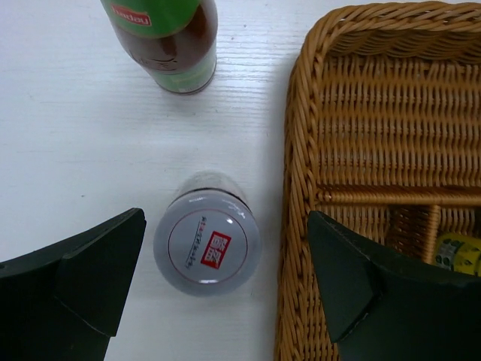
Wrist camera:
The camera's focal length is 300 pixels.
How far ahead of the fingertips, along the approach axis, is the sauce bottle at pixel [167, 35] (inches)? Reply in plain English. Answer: Moving straight along its axis, the tool tip reaches the level of the sauce bottle at pixel [167, 35] after 1.5 inches.
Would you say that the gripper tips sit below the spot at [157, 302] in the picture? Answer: No.
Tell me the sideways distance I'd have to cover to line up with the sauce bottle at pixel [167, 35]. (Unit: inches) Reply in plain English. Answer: Compared with the fingertips, the sauce bottle at pixel [167, 35] sits off to the side by 0.9 inches to the left.
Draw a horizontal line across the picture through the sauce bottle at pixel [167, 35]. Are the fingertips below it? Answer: Yes.
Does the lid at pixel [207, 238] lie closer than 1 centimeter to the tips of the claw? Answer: no
